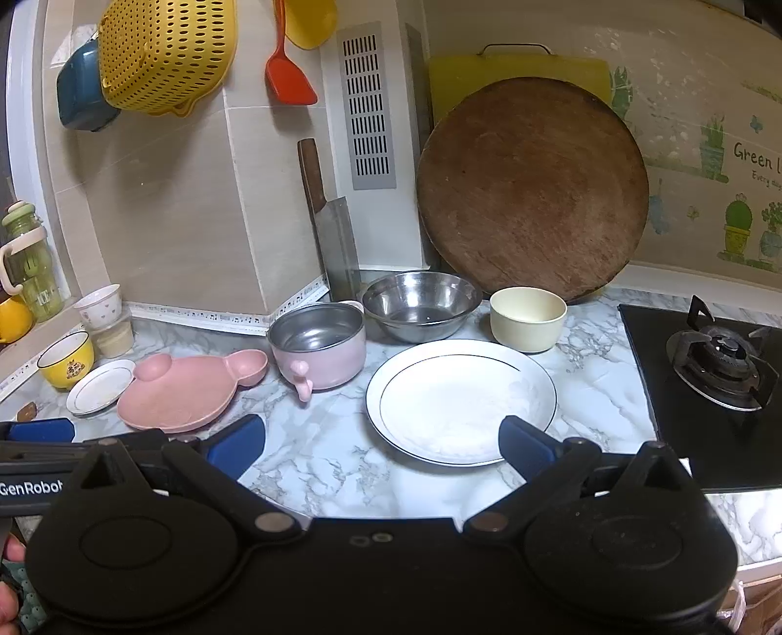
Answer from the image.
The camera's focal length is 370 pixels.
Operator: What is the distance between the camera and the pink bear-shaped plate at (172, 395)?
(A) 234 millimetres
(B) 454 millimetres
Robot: (B) 454 millimetres
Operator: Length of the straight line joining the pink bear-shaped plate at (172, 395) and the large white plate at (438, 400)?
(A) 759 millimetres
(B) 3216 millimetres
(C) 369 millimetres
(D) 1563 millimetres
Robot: (C) 369 millimetres
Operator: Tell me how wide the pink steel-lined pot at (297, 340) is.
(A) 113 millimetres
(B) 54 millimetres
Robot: (A) 113 millimetres
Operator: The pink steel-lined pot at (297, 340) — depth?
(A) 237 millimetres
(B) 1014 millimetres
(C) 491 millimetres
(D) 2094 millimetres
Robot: (C) 491 millimetres
